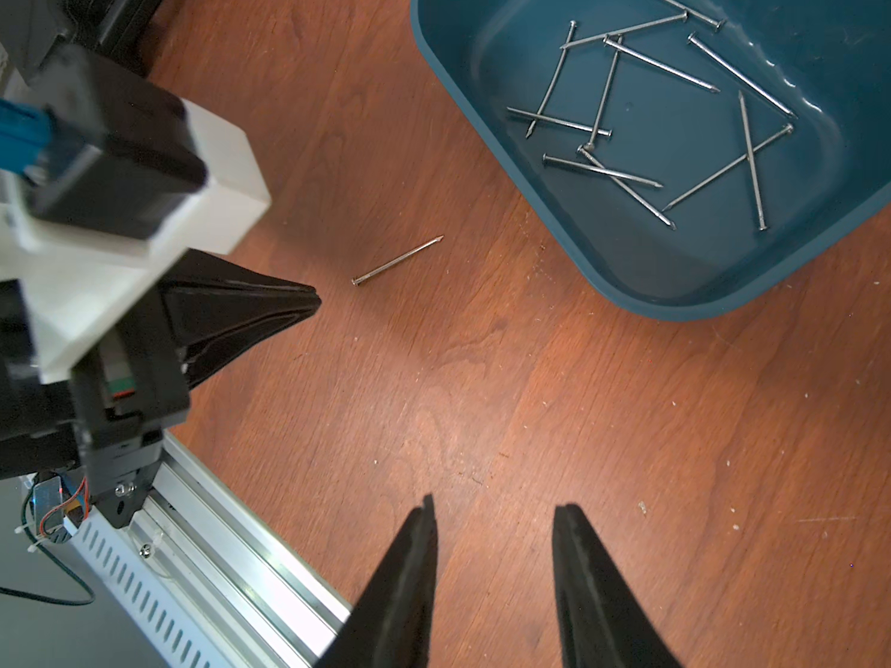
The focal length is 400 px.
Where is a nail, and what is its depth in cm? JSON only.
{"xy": [623, 49], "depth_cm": 24.8}
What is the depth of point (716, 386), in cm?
22.1
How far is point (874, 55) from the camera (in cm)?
18.0
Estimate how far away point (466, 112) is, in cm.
20.5
